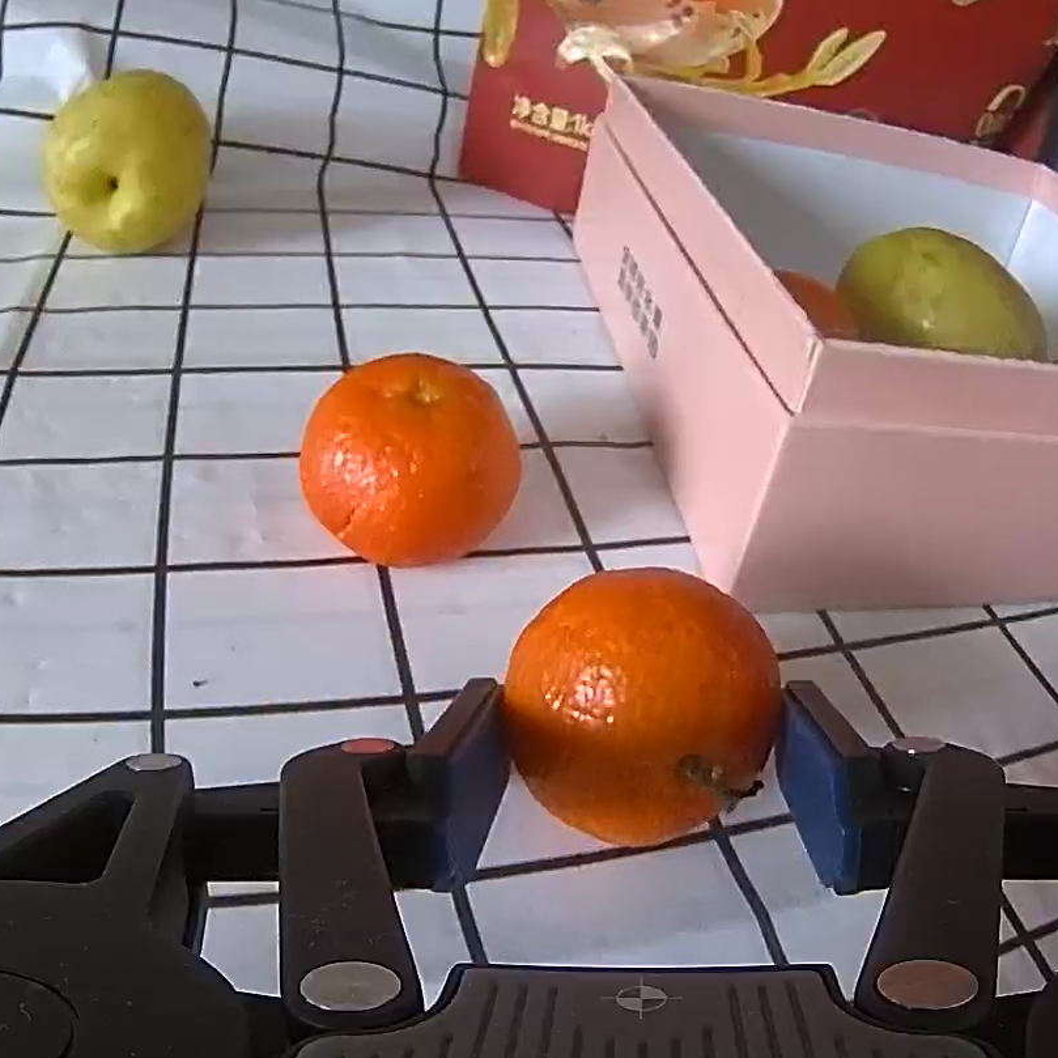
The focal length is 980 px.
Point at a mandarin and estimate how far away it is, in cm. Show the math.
Location: (406, 449)
Edge pixels: (300, 459), (519, 459)
Size in the image = 519 - 300 = 219 px
True size ≈ 4.5 cm
Depth = focal length · true size / size in the image = 980 · 4.5 / 219 = 20.1 cm
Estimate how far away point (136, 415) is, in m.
0.22
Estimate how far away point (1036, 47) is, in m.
0.36
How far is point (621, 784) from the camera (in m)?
0.12
